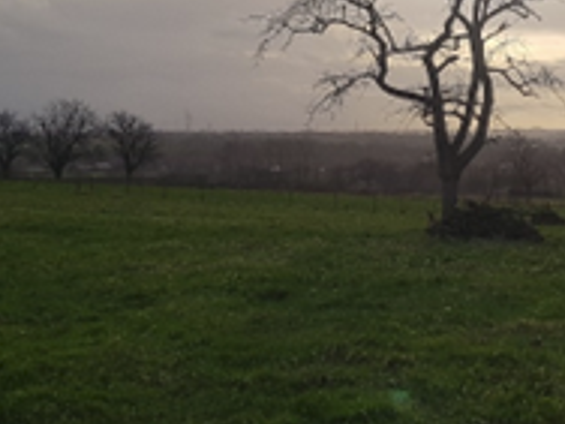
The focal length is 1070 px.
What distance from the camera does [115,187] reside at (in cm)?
5772

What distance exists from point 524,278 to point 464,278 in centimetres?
113

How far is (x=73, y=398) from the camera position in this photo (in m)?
11.0

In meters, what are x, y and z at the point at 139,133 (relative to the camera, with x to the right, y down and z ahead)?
(-9.22, -5.24, 72.86)

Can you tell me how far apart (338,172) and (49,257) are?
177ft

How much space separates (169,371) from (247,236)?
1615 centimetres

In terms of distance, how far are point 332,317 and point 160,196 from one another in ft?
118

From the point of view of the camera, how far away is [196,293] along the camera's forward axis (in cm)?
1761

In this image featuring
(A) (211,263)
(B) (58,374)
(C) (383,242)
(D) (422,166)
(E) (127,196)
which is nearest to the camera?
(B) (58,374)

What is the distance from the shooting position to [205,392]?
11.3 m

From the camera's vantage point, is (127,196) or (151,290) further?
(127,196)

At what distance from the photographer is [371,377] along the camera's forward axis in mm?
11606

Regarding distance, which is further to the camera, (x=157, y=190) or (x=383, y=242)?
(x=157, y=190)

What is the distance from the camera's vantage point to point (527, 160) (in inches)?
2181

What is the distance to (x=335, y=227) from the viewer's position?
109ft

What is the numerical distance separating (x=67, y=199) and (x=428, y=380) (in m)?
35.6

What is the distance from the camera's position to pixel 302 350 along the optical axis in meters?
13.2

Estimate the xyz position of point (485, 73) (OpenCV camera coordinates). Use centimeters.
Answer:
(586, -398, 3041)

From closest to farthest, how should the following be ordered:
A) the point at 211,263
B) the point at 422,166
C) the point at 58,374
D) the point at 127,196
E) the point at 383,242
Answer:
1. the point at 58,374
2. the point at 211,263
3. the point at 383,242
4. the point at 127,196
5. the point at 422,166

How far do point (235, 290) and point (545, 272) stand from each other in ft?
20.8

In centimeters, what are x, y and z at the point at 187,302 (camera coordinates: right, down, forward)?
(-137, 133, 1669)

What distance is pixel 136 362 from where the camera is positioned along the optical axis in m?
12.6

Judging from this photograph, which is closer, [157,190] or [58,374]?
[58,374]
